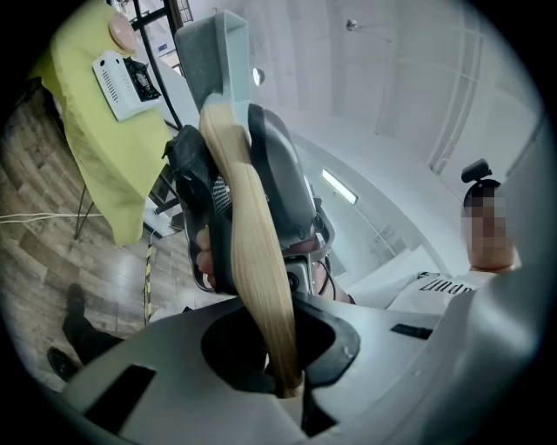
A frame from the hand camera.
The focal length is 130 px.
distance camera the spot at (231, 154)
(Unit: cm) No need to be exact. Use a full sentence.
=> Along the camera's viewing axis, the spot at (231, 154) is 7 cm out.
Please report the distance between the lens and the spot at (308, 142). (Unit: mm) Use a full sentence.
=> The camera is separated from the spot at (308, 142) by 1899 mm.
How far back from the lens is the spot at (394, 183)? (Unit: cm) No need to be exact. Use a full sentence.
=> Relative to the camera, the spot at (394, 183) sits at a depth of 110 cm.
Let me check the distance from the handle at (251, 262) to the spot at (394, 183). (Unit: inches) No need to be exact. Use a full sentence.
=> A straight line from the handle at (251, 262) to the spot at (394, 183) would be 66 in long.
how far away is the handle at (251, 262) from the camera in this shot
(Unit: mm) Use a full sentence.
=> In this image, the depth of the handle at (251, 262) is roughly 74 mm.
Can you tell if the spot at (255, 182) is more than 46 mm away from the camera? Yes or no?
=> yes
